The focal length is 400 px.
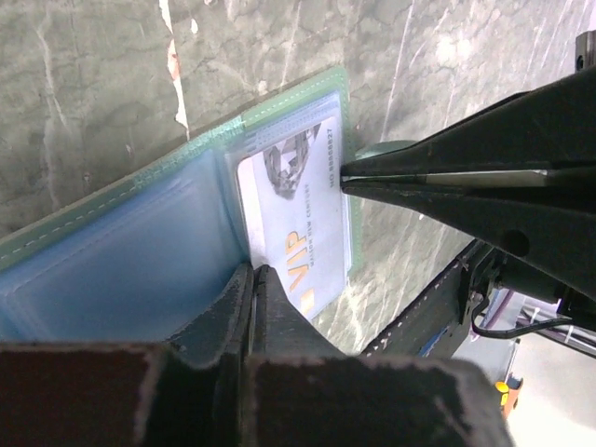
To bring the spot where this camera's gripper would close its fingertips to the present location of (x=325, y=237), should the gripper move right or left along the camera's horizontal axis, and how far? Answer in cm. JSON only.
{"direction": "right", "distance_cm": 2.6}

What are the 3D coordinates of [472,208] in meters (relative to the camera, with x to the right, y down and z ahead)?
(0.052, -0.005, 0.124)

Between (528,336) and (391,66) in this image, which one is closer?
(391,66)

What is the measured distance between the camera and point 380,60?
0.19 meters

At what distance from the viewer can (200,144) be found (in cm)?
12.4

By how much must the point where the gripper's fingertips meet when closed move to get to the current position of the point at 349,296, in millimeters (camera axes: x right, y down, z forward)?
(43, 23, 80)

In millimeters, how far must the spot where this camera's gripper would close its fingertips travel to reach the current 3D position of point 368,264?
103

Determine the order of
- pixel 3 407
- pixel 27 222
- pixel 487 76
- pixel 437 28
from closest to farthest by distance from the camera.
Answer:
pixel 3 407 → pixel 27 222 → pixel 437 28 → pixel 487 76

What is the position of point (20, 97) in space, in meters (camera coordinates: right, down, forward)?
(-0.061, -0.028, 0.085)

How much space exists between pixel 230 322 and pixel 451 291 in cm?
32.3

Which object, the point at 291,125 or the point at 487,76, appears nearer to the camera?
the point at 291,125

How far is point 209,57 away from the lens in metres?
0.12

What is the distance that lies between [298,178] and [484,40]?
7.99 inches

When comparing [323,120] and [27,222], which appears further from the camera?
[323,120]

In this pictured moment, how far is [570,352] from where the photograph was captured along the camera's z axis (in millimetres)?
922

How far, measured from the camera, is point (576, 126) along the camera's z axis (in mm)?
90

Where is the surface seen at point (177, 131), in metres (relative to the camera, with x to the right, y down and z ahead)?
(-0.036, -0.027, 0.117)

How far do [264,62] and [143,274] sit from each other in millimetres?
80

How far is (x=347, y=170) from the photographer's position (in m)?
0.17

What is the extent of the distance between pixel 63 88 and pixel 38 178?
22 mm

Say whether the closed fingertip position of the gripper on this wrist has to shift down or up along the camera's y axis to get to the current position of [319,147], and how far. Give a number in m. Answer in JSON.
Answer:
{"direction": "up", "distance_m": 0.048}

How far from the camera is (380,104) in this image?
0.20 m

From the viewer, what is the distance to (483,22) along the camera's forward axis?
0.27m

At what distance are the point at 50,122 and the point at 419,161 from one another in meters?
0.11

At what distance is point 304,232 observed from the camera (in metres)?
0.17

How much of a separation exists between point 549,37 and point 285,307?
0.43m

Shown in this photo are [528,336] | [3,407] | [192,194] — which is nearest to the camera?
[3,407]
